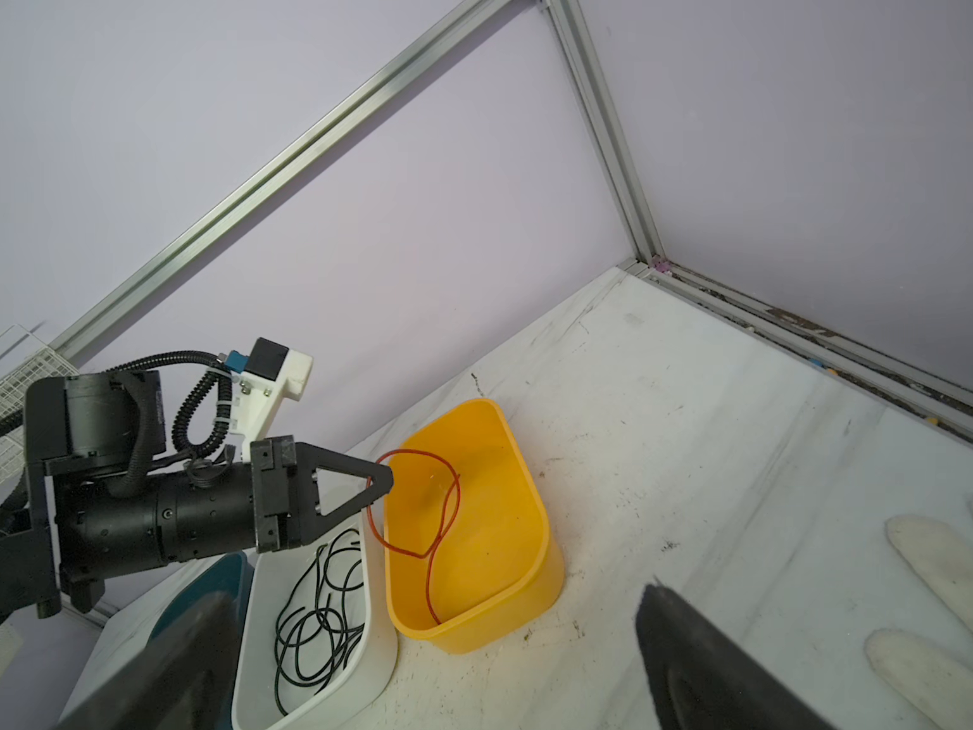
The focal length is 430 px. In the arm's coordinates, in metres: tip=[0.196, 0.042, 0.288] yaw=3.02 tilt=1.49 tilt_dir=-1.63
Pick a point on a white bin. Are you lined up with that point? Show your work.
White bin: pixel (361, 682)
Spot straight below the gripper: below the image
Gap right in the image: about -0.232 m
Gap up in the image: about 0.121 m
Image right, in the arm's axes = (cos(yaw), sin(yaw)) = (cos(3.02), sin(3.02)) = (-0.993, 0.121)
Image up, in the arm's axes = (-sin(yaw), cos(yaw)) = (-0.121, -0.993)
Move = gap right * image right + gap up * image up = -0.232 * (-0.993, 0.121) + 0.121 * (-0.121, -0.993) = (0.216, -0.148) m
Target = tip + move = (0.196, 0.042) + (0.216, -0.148) = (0.412, -0.106) m
Distance to move = sqrt(0.216^2 + (-0.148)^2) = 0.262 m
Lined up (within 0.02 m)? 0.262 >= 0.02, so no
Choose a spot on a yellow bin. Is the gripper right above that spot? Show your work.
Yellow bin: pixel (500, 571)
Spot straight below the gripper: below the image
Gap right in the image: about -0.106 m
Gap up in the image: about 0.194 m
Image right, in the arm's axes = (cos(yaw), sin(yaw)) = (cos(3.02), sin(3.02)) = (-0.993, 0.121)
Image up, in the arm's axes = (-sin(yaw), cos(yaw)) = (-0.121, -0.993)
Move = gap right * image right + gap up * image up = -0.106 * (-0.993, 0.121) + 0.194 * (-0.121, -0.993) = (0.082, -0.205) m
Target = tip + move = (0.196, 0.042) + (0.082, -0.205) = (0.278, -0.163) m
Distance to move = sqrt(0.082^2 + (-0.205)^2) = 0.221 m
Lined up (within 0.02 m)? 0.221 >= 0.02, so no
